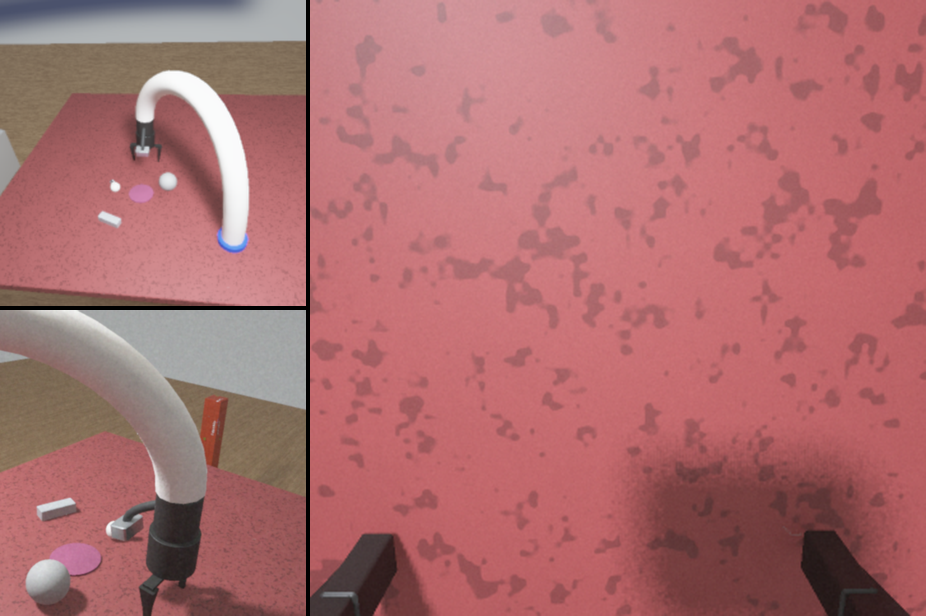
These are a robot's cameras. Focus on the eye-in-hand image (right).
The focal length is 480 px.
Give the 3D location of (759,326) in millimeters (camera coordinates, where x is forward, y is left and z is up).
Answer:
(107, -31, -4)

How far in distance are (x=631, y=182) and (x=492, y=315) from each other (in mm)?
41

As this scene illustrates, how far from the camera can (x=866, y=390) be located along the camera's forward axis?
112mm

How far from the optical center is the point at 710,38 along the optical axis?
0.312 ft

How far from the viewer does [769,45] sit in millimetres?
96

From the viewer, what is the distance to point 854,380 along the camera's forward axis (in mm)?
111

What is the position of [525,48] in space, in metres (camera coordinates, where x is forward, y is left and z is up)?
(0.093, 0.018, 0.051)

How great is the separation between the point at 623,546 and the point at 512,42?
114mm

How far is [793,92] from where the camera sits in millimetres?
98

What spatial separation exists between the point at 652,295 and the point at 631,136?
0.03m

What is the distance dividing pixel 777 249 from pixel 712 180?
0.068 ft

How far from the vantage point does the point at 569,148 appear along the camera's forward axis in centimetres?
9.7

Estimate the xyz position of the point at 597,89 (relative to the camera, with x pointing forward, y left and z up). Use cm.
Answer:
(9.5, 0.4, 4.4)

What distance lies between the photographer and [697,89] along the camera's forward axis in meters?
0.10

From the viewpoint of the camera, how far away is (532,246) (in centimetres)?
10.0

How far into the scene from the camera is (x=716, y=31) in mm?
95
